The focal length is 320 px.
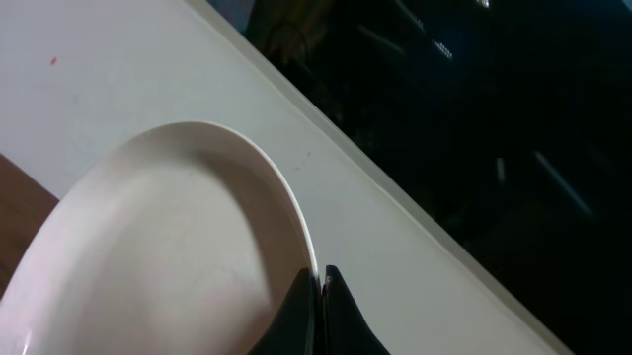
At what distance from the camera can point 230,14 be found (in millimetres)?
489

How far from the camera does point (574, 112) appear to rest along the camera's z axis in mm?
484

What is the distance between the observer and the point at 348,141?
19.88 inches

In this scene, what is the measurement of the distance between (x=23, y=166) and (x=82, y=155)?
0.10m

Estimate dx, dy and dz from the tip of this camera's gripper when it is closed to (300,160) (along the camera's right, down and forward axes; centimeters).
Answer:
(-1.9, -5.9, 39.7)

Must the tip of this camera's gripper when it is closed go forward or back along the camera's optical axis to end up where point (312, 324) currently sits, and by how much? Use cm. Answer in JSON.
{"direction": "back", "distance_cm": 2.9}

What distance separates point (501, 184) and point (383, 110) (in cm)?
23.1

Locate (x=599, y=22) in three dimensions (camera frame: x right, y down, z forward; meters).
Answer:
(0.398, -0.214, 0.442)

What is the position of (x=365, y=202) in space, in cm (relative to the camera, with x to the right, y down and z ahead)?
(8.3, 4.2, 50.5)

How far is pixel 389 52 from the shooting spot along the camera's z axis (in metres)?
0.49

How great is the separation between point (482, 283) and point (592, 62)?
0.37m

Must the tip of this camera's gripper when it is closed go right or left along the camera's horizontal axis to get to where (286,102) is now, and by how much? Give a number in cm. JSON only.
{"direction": "left", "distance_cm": 4.0}

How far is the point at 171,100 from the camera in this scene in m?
0.47

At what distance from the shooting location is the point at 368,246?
507 mm

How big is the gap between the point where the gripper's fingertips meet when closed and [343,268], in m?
0.43

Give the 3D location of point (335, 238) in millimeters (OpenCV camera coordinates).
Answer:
(35, 97, 501)

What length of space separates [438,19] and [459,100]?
12.6 cm

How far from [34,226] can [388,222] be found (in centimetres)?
50.8

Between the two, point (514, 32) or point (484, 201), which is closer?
point (514, 32)

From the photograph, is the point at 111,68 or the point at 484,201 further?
the point at 484,201

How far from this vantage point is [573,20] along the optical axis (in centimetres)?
44.7

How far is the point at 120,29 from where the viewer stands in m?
0.47

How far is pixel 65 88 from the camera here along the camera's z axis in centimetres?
46.6

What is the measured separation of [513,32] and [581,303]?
475 millimetres
